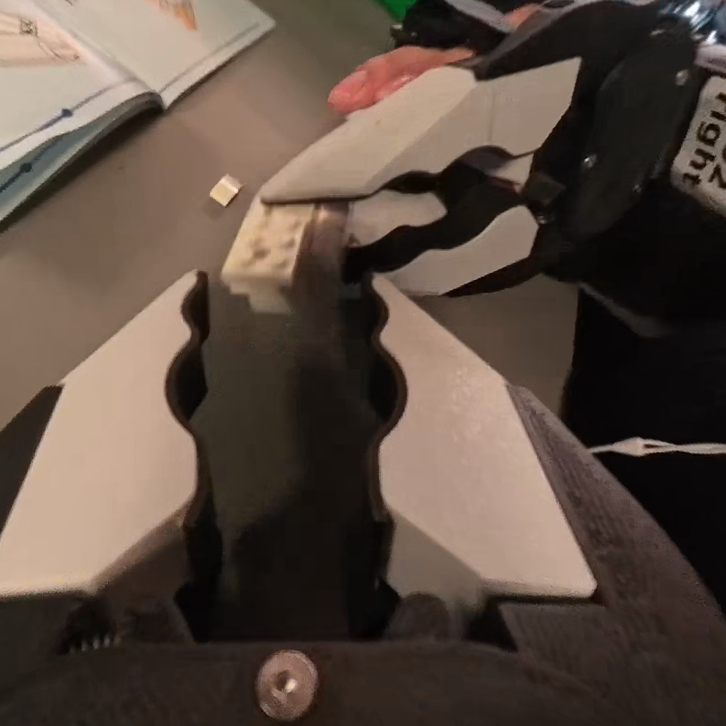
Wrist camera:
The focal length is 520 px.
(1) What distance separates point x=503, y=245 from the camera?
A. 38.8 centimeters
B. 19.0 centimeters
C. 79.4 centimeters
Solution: B
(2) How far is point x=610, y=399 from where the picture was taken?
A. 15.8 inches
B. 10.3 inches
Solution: B
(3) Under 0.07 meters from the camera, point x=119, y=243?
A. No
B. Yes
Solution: A
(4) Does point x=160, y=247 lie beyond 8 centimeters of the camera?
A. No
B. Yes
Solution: B
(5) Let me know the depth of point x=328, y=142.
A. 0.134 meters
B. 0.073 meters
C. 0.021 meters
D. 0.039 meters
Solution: A
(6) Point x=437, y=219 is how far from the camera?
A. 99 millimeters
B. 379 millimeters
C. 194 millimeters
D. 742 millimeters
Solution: C
